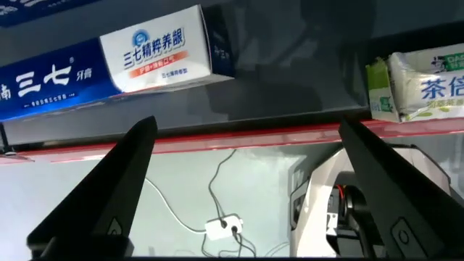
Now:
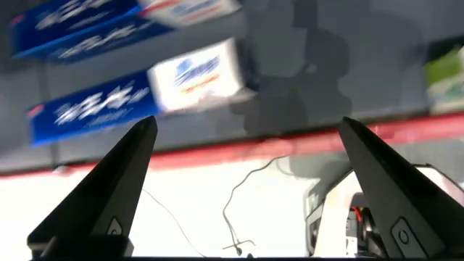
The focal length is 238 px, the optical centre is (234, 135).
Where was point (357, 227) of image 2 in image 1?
[339, 204]
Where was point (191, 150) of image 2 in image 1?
[158, 139]
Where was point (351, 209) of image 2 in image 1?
[335, 187]
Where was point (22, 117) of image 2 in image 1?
out of view
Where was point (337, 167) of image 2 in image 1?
[323, 146]
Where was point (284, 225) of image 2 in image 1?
[269, 199]
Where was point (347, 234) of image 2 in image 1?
[329, 210]
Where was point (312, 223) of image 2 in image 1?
[296, 199]
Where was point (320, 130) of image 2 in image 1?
[305, 123]
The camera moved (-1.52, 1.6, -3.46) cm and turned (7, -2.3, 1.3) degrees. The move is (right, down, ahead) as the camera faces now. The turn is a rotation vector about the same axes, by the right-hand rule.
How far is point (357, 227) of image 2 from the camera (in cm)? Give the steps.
Match in image 1: (339, 204)
Lens distortion: small
Corrected for the turn = (339, 204) rotated by (-7, 2.3, -1.3) degrees = (358, 236)
Parallax in y = 236 - 227 = 9 px, too small to triangulate
Depth by eye ≈ 81.6 cm
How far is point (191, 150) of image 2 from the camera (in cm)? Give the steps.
Match in image 1: (158, 139)
Lens distortion: small
Corrected for the turn = (158, 139) rotated by (-7, 2.3, -1.3) degrees = (168, 170)
Parallax in x = 168 - 191 = -23 px
Pixels from centre = 168 - 234 = -66 px
Depth = (focal length × move right - pixels from centre × move ahead) / parallax = (238 × (-1.52) - (-66) × (-3.46)) / (-23) = (-361.76 - 228.36) / (-23) = -590.12 / (-23) = 25.7 cm
